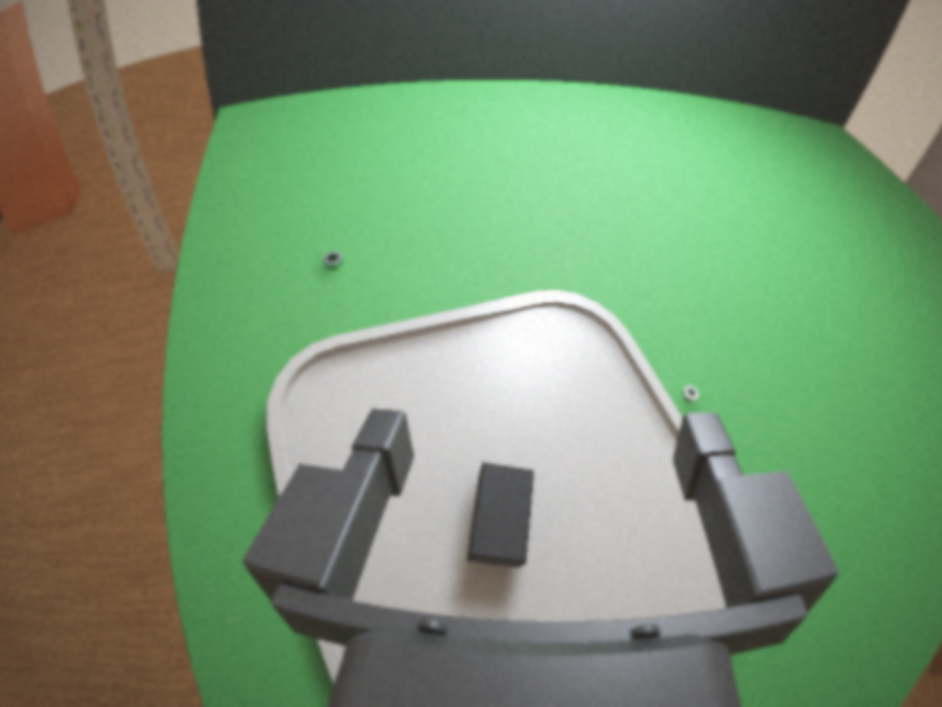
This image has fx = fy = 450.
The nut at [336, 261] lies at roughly 29 cm from the camera.
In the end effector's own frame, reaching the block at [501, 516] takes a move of 2 cm to the left, 8 cm down and 4 cm forward.
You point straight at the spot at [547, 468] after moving 0 cm to the right and 9 cm down.
